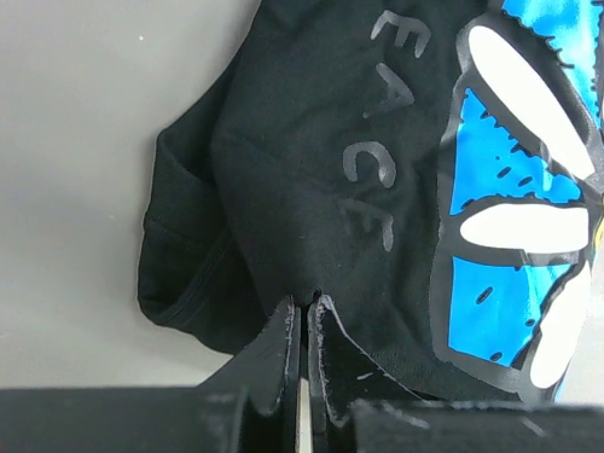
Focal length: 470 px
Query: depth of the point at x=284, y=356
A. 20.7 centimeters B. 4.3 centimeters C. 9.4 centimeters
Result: C. 9.4 centimeters
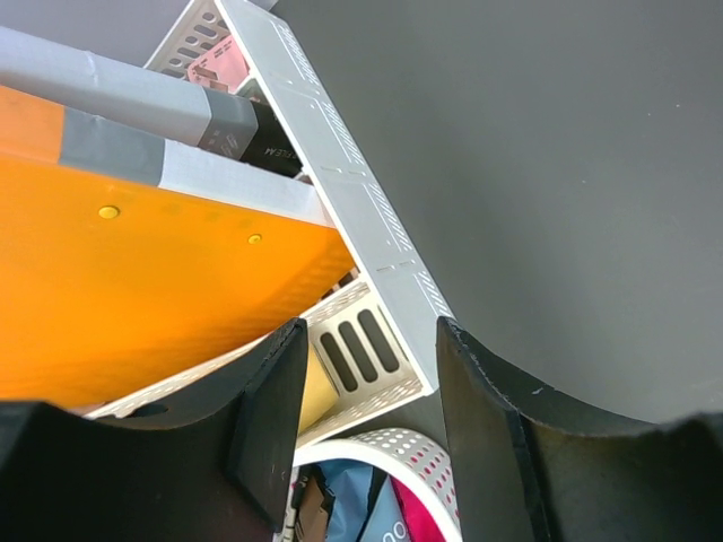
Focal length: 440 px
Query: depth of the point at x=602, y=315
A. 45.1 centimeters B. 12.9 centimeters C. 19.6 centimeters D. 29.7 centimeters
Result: D. 29.7 centimeters
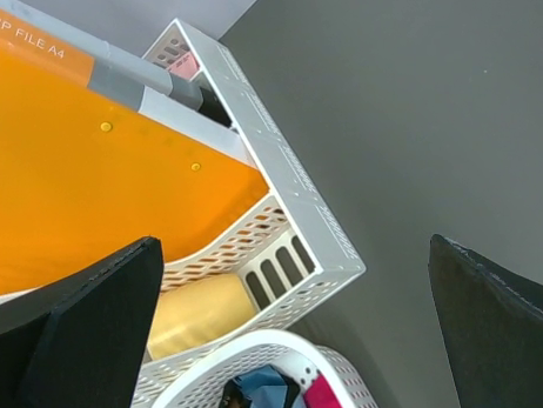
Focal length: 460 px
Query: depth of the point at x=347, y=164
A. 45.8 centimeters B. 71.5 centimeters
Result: A. 45.8 centimeters
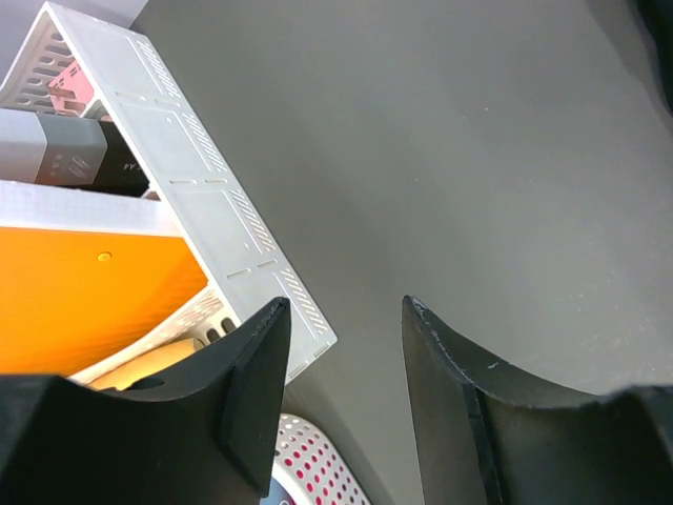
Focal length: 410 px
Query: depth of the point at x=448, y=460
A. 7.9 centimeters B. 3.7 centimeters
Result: A. 7.9 centimeters
